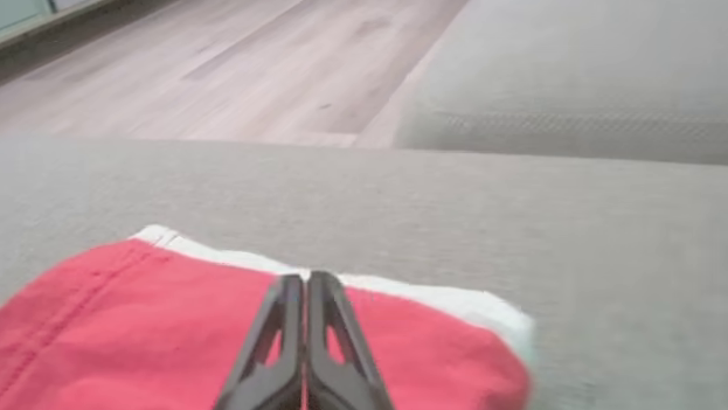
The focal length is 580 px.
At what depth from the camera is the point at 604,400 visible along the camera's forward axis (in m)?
0.181

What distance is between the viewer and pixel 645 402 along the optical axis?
0.588 ft

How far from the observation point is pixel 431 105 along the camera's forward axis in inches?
21.01

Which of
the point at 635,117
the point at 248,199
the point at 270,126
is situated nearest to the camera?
the point at 248,199

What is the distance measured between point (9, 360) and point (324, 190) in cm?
19.2

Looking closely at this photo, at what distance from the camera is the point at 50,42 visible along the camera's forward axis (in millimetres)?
2441

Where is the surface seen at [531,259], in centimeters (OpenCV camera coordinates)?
(6.8, 2.3, 24.5)

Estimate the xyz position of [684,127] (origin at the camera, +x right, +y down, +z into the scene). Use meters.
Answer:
(0.228, -0.054, 0.443)

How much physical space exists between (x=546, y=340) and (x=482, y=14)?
1.829 ft

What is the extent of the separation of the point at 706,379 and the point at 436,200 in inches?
5.70

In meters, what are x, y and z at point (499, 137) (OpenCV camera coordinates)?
(0.109, -0.055, 0.491)

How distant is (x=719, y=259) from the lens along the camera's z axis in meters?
0.236

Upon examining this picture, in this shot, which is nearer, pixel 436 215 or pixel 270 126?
pixel 436 215

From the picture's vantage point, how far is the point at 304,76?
162.1 centimetres

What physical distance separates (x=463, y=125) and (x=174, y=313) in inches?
14.95

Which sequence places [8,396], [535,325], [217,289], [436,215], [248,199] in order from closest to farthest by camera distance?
1. [8,396]
2. [217,289]
3. [535,325]
4. [436,215]
5. [248,199]

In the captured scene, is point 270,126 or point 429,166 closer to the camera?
point 429,166

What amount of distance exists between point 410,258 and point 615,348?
87mm

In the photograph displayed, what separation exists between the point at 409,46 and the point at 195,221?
4.988ft

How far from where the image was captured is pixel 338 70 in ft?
5.360

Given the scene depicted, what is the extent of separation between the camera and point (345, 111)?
1.377 metres

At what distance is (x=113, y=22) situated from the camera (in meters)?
2.601

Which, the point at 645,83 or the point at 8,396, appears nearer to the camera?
the point at 8,396
